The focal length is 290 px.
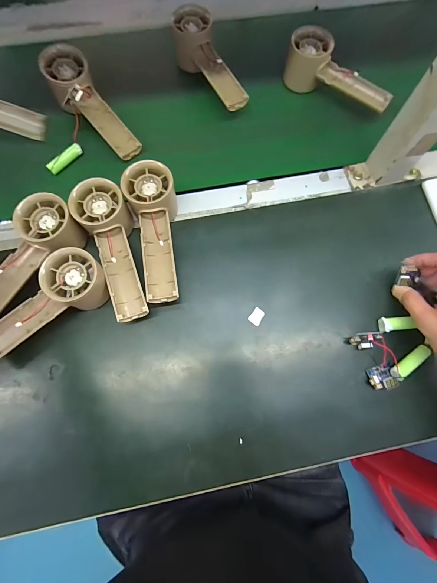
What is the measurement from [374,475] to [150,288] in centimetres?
97.6

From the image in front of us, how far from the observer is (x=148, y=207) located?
12.73 inches

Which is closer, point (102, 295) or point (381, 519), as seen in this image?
point (102, 295)

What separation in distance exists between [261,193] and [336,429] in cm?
29.5

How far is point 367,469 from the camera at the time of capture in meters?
0.91

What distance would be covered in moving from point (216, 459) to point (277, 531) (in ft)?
0.51

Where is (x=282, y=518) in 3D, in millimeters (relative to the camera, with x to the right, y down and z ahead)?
(84, 297, 377)

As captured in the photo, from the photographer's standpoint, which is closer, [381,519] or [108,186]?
[108,186]

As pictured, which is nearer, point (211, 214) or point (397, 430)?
point (397, 430)

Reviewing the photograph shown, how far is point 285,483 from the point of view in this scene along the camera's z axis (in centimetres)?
47.0

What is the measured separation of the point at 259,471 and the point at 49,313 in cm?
27.6

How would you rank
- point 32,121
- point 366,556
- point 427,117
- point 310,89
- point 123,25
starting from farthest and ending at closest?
point 366,556, point 123,25, point 310,89, point 32,121, point 427,117

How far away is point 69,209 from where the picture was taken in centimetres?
30.9

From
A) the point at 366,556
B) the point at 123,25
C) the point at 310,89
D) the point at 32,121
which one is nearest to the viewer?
the point at 32,121

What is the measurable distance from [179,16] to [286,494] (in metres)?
0.72

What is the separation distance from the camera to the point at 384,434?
30.3cm

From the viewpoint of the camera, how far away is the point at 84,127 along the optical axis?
38.9 centimetres

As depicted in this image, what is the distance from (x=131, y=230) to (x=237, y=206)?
139 mm

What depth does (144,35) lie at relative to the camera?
1.646ft

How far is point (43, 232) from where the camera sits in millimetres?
311

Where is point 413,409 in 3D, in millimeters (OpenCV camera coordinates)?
(211, 128, 312)

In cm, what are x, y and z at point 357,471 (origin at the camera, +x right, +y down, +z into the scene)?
(46.0, 59.6, 95.8)

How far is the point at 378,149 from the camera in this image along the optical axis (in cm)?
36.2
